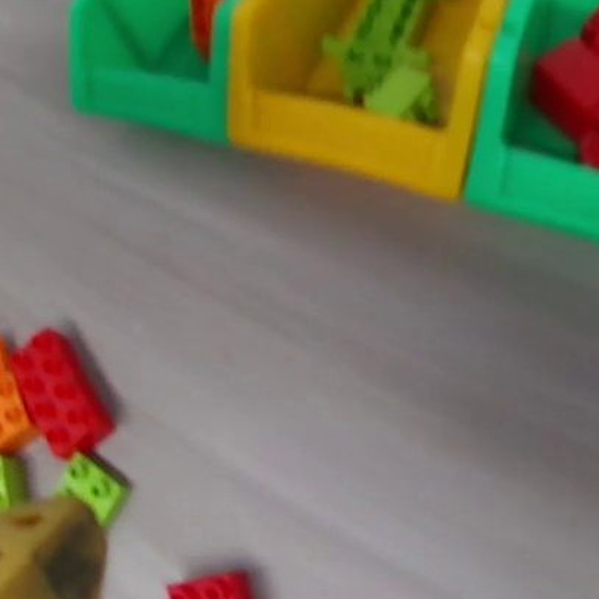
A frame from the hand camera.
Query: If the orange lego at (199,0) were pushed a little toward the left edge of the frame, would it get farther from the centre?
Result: yes
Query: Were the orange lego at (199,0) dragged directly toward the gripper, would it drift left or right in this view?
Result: right
